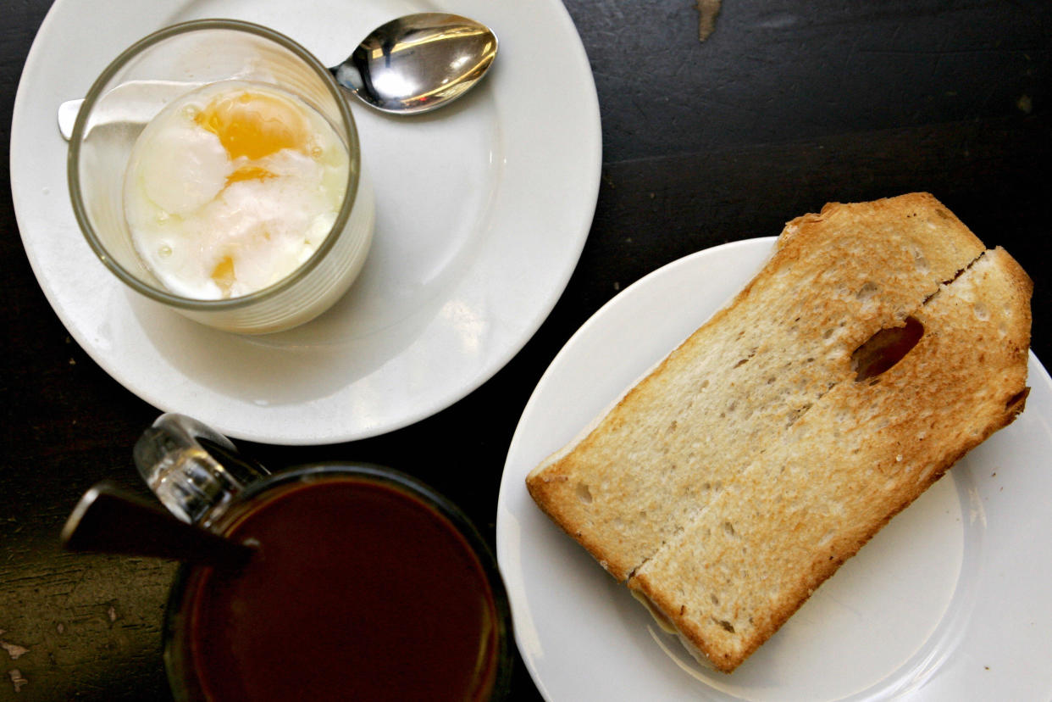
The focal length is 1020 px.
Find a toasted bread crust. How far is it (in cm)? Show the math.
Location: (796, 421)
Edges: (616, 576), (999, 248)
Apparent size = sqrt((999 - 616)**2 + (576 - 248)**2) = 504 px
Real size ~ 15.9 cm
Distance = focal length * real size / apparent size = 1020 * 15.9 / 504 = 32.2 cm
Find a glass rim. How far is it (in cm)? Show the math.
Location: (104, 84)
Edges: (87, 240), (342, 88)
Apparent size = sqrt((342 - 87)**2 + (240 - 88)**2) = 297 px
Real size ~ 8.3 cm
Distance = focal length * real size / apparent size = 1020 * 8.3 / 297 = 28.5 cm
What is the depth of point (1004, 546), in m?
0.327
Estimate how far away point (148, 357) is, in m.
0.312
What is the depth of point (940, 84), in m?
0.363
